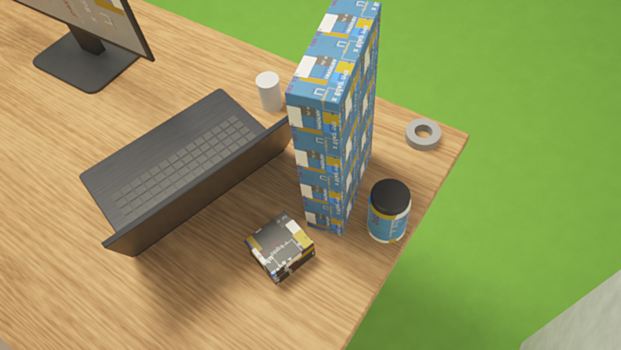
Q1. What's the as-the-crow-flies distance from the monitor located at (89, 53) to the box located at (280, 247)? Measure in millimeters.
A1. 688 mm

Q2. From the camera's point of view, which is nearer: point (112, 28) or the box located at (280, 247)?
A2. the box located at (280, 247)

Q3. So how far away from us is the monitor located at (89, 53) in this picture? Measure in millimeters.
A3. 973 mm

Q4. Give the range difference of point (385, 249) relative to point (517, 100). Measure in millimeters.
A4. -1171 mm

